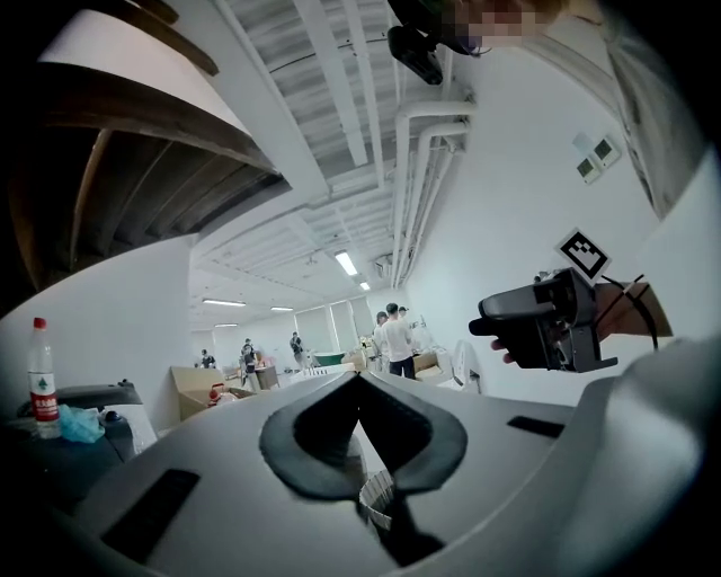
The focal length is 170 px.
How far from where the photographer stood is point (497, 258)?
109.5cm

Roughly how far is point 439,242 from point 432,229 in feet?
0.94

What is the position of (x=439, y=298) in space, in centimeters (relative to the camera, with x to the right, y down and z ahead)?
(137.3, 9.9, 274.1)

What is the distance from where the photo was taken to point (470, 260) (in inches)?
60.00

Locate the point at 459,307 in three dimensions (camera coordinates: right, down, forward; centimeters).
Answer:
(131.1, 19.4, 205.1)

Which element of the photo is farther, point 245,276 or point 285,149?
point 245,276

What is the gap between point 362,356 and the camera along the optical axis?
202.55 inches

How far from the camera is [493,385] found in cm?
138.9

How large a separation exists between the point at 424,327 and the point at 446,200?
3524 mm

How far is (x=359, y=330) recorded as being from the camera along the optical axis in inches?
206.56

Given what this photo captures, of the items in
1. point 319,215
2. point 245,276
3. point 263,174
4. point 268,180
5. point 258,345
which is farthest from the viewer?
point 258,345

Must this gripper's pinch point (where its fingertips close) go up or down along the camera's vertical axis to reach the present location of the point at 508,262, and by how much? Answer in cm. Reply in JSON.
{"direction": "up", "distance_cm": 26.9}

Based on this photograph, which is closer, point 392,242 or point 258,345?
point 392,242

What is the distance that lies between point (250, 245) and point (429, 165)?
2466mm

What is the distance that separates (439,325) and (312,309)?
3.86 meters

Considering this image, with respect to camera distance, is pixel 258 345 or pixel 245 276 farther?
pixel 258 345

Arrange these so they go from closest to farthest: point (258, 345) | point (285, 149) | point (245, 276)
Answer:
point (285, 149) → point (245, 276) → point (258, 345)

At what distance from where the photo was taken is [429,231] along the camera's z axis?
241.5 cm

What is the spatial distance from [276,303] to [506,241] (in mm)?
5252

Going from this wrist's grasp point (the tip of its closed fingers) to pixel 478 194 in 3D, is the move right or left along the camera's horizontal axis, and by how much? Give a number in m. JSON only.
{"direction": "right", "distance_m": 0.911}

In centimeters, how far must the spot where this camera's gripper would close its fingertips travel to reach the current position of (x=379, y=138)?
129.1

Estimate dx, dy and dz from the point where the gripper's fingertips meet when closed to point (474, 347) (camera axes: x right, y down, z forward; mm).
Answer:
(1381, 613, 1662)

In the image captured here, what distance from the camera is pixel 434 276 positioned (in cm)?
277.5

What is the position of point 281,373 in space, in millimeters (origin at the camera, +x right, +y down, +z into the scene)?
(-2624, 2739, 5143)

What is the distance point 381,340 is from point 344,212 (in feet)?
7.18

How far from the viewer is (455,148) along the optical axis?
3.100ft

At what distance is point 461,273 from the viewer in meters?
1.78
